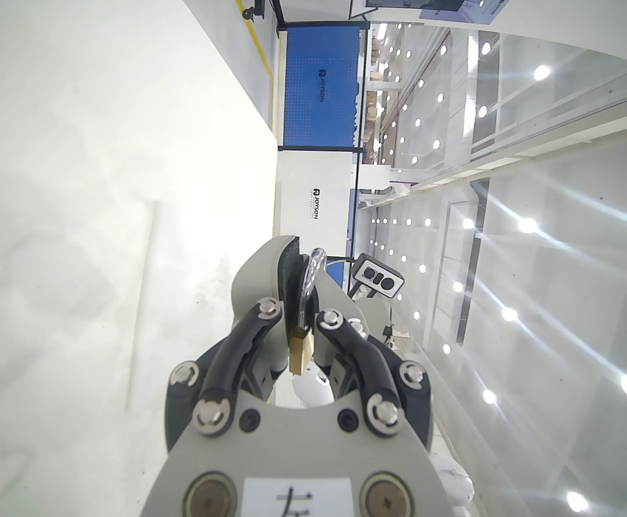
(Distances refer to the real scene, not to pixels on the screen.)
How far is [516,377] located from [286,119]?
4.961 metres

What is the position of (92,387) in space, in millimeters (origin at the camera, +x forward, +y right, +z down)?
(168, -164, 100)

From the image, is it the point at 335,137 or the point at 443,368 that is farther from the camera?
the point at 443,368

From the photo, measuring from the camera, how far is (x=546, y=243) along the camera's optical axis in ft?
9.936

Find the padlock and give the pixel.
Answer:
[299,349]

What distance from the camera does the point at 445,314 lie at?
192.96 inches

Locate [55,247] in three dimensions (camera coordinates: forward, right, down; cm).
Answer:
(13.7, -15.6, -0.7)

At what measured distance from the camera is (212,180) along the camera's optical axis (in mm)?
314

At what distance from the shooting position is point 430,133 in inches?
210.14

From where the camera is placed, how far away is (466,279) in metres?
4.460

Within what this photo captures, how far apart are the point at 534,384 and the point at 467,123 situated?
4665 millimetres

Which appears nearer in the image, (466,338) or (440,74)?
(466,338)

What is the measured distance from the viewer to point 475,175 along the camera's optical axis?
14.402ft

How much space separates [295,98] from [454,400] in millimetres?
5890

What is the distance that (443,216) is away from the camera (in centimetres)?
504.9

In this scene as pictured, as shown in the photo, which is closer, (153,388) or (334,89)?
(153,388)

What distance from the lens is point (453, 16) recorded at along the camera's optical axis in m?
2.251

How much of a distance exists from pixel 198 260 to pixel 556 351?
175.45 inches
